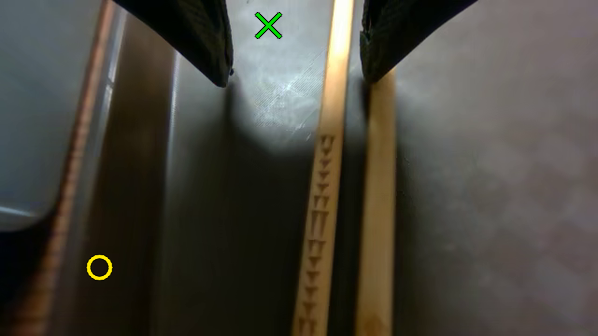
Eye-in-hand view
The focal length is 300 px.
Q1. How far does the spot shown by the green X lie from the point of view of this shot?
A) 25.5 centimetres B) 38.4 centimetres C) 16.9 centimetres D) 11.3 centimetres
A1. D

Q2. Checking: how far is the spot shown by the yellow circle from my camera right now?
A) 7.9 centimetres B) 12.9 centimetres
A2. A

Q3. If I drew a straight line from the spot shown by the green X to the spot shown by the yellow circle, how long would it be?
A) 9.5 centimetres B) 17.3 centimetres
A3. A

